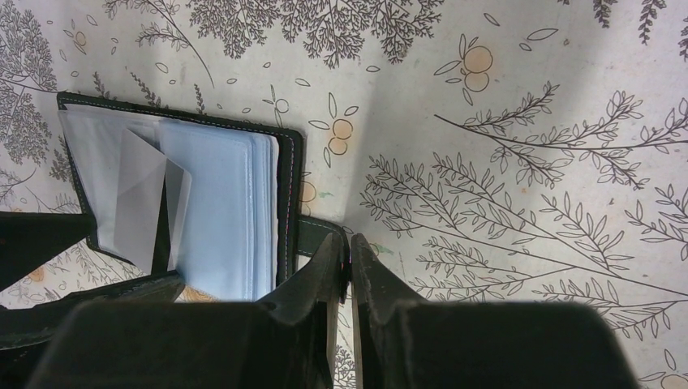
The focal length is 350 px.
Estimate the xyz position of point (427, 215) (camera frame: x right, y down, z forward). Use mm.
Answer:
(35, 7, 154)

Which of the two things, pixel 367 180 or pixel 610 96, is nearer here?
pixel 610 96

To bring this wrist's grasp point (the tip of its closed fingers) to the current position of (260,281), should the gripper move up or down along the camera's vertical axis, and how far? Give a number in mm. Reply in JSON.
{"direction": "down", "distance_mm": 26}

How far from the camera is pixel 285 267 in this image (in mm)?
183

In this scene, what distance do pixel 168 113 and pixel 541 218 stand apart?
0.615ft

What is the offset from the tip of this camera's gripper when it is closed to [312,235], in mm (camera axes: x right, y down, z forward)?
(-16, 0, 26)

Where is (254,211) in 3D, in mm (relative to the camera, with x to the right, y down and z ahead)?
(-46, 6, 174)

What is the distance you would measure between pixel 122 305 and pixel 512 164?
0.448ft

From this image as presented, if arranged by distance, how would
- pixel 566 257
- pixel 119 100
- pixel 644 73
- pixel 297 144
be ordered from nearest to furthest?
pixel 644 73 < pixel 566 257 < pixel 297 144 < pixel 119 100

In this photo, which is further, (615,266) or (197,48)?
(197,48)

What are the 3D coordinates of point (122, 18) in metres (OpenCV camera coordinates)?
(-0.117, -0.094, 0.182)

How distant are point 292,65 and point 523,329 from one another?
0.491 feet

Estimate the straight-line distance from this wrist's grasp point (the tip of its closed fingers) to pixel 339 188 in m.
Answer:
0.028

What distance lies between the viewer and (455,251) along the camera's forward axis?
154 mm

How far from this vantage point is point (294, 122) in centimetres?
16.4

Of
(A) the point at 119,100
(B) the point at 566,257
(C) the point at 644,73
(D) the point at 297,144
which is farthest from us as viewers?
(A) the point at 119,100

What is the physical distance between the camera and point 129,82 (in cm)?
19.1

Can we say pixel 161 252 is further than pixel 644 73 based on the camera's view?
Yes

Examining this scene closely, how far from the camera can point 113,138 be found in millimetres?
205

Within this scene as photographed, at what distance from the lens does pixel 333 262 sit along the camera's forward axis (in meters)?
0.108

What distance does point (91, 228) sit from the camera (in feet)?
0.745

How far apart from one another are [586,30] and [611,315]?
0.358ft

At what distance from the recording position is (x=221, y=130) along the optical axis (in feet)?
0.565

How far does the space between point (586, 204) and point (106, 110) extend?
245 millimetres

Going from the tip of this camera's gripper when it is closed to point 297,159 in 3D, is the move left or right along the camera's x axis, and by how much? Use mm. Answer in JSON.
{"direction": "left", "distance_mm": 23}

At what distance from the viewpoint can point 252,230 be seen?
177mm

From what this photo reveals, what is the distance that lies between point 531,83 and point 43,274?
13.99 inches
